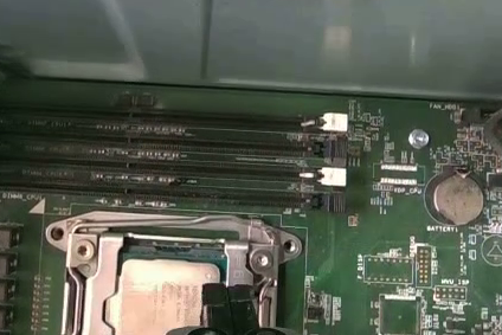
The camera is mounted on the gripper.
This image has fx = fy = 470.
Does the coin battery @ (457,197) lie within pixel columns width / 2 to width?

yes

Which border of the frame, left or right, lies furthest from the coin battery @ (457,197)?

left

